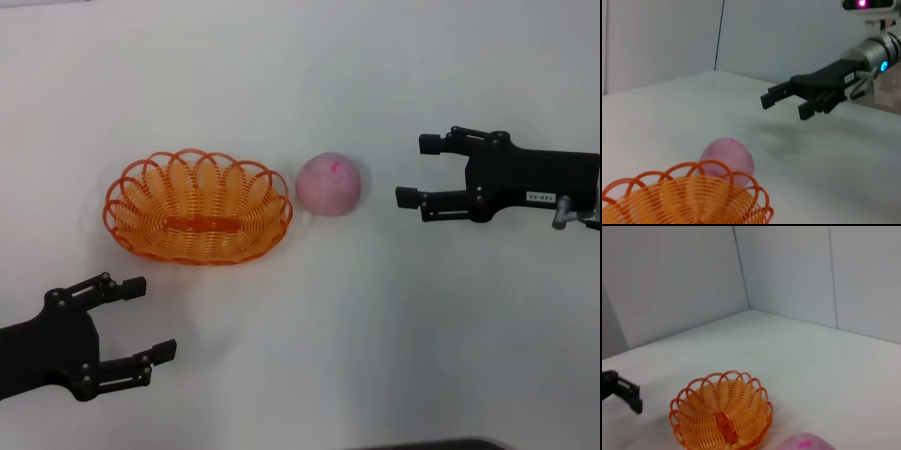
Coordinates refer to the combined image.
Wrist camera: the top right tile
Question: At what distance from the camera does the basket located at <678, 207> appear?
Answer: I'd estimate 28.4 centimetres.

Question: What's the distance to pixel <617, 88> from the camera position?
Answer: 58.0 centimetres from the camera.

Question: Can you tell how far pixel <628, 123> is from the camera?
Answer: It's roughly 47.1 centimetres from the lens.

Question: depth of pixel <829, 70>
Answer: Around 43.2 centimetres.

